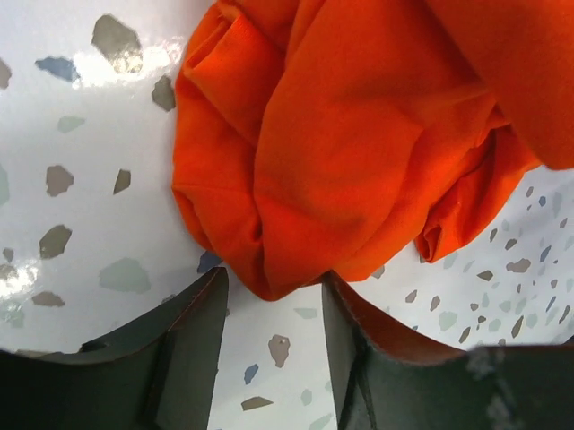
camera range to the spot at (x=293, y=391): 19.6 cm
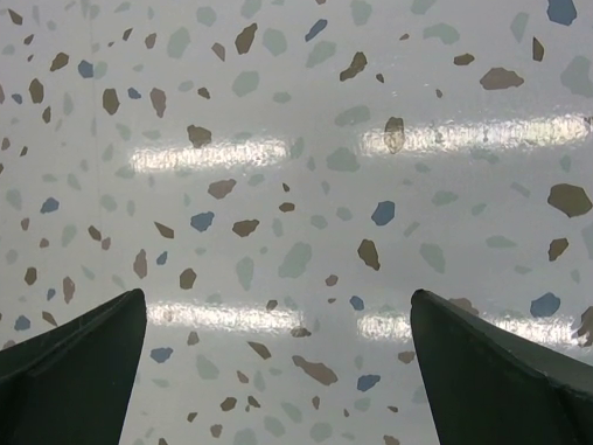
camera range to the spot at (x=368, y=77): 27.3 cm
